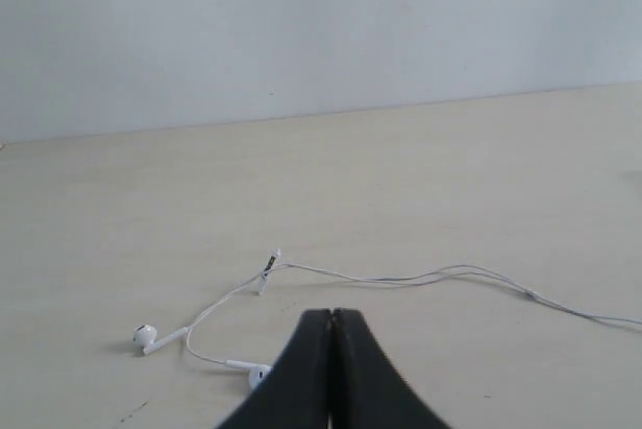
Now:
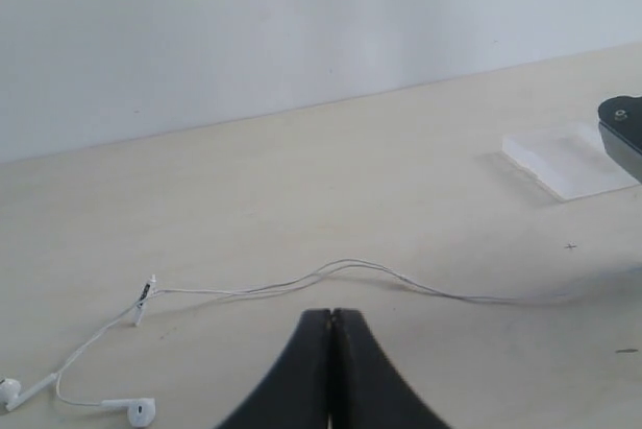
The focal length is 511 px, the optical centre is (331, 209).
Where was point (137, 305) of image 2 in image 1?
[261, 275]
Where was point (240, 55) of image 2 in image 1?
[375, 46]
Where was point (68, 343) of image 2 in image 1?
[198, 301]
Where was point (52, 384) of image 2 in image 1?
[183, 337]
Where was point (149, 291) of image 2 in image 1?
[274, 263]
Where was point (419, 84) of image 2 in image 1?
[557, 89]
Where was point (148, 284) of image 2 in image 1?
[273, 256]
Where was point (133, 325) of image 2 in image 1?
[257, 294]
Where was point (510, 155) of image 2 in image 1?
out of view
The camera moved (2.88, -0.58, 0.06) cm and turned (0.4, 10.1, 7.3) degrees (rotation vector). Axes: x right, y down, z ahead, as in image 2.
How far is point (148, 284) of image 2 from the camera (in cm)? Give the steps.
In image 1: (273, 256)
Lens distortion: small
With the camera's turn undone = (273, 256) rotated by (-0.4, -10.1, -7.3) degrees = (186, 274)
Disparity in x = 186 - 148 = 38 px
Pixels from centre = 186 - 331 = -145 px
Depth = (focal length * move right - pixels from centre * move ahead) / disparity = (511 * 2.88 - (-145) * 0.06) / 38 = (1471.68 - (-8.7)) / 38 = 1480.38 / 38 = 39.0 cm
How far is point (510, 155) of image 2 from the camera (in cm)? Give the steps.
In image 1: out of view, so can't triangulate
Depth ~ 54.4 cm
